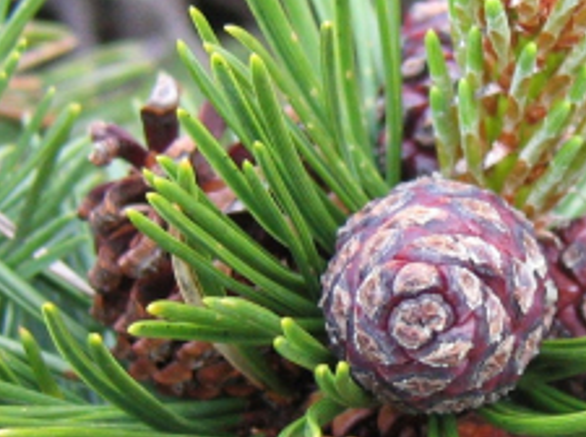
Operator: Depth reading at the small brown cone at (144, 258)?
Robot: 16.8 cm
